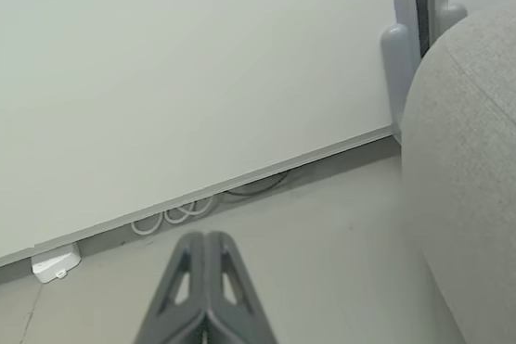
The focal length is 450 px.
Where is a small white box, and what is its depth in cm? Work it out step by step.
Location: (58, 261)
Opposite edges: (32, 272), (80, 256)
Size in the image = sqrt((80 - 32)**2 + (272 - 256)**2) = 51 px
Actual size ~ 9.8 cm
Depth = focal length * actual size / size in the image = 450 * 9.8 / 51 = 86.5 cm
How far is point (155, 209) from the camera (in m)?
0.829
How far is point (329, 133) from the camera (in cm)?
74.8
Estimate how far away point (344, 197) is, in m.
0.784
